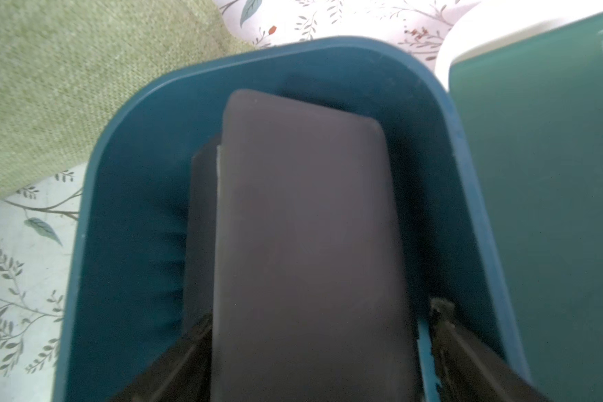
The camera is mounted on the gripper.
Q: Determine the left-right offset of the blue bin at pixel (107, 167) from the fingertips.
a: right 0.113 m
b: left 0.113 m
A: b
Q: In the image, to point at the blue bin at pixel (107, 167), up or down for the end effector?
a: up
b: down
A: a
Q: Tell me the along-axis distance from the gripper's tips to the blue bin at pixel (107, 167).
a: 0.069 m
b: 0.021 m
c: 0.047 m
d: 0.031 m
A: c
